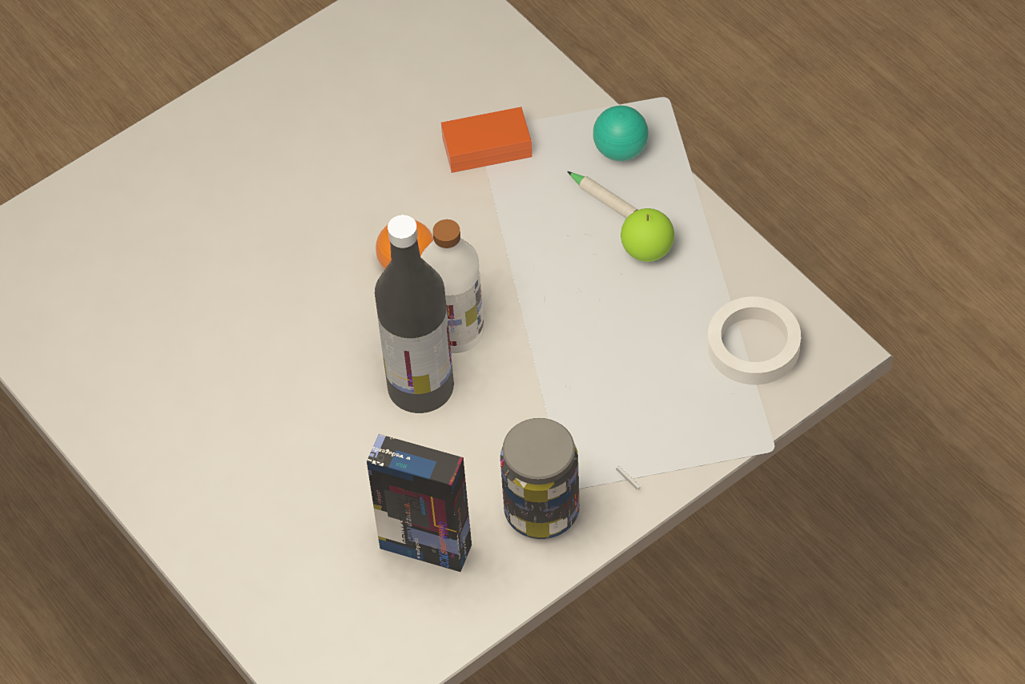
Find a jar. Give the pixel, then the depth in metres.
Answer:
(540, 478), 2.800 metres

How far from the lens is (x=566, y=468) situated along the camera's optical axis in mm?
2809

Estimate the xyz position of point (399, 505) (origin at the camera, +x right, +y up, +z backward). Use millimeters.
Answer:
(-120, -173, -2809)

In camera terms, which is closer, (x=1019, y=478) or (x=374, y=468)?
(x=374, y=468)

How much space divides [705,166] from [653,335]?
942 millimetres

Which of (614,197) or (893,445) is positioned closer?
(614,197)

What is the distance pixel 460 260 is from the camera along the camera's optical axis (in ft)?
9.605

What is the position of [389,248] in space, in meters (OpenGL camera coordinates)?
(-0.142, 0.108, -3.064)

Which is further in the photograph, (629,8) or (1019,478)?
(629,8)

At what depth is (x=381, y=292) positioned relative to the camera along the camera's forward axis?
2.852 m

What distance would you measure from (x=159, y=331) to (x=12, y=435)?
72.3cm

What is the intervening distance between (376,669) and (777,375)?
0.571 m

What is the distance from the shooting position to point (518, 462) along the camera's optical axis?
2811 mm

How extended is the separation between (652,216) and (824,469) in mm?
706

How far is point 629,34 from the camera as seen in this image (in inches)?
161.44

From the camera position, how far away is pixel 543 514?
285.5 centimetres

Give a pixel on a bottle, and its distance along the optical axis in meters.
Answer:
(458, 283), 2.938 meters

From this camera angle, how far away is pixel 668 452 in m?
2.961

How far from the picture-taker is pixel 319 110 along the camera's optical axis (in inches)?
128.25
